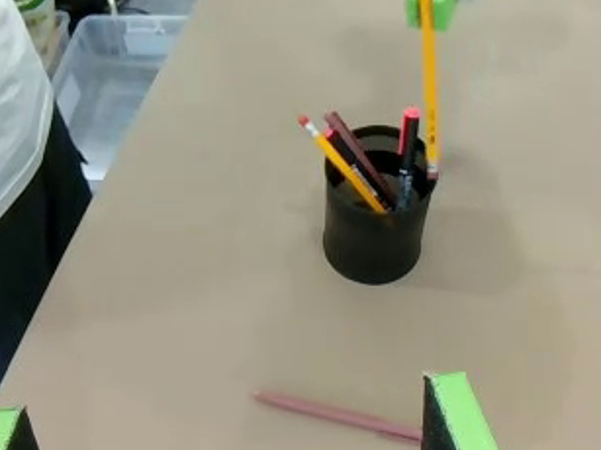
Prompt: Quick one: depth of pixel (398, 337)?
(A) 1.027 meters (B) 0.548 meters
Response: (B) 0.548 meters

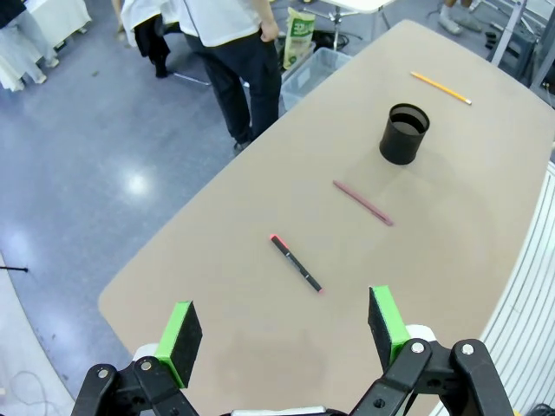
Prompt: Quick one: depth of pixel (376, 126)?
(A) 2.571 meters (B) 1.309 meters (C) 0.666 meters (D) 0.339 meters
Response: (C) 0.666 meters

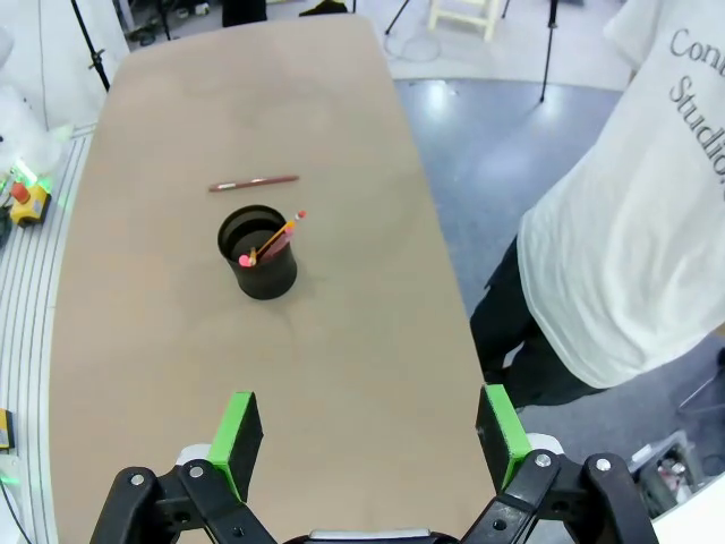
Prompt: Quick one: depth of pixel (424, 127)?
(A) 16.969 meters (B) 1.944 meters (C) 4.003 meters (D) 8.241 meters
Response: (B) 1.944 meters

